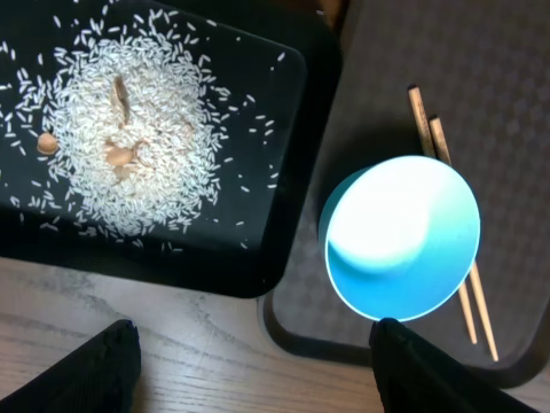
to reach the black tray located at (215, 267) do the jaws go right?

nope

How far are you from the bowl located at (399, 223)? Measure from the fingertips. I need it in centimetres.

Roughly 24.2 cm.

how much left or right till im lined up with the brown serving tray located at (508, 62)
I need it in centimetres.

Close to 21.0 cm to the right.

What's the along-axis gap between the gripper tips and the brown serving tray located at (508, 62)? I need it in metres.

0.254 m or so.

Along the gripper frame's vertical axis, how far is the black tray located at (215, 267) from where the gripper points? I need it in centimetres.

Move the gripper 9.4 cm down.

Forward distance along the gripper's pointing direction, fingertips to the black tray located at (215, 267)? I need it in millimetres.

Approximately 163 mm.

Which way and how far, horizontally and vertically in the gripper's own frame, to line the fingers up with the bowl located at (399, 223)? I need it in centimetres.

Shift 12.1 cm to the right and 7.3 cm down.

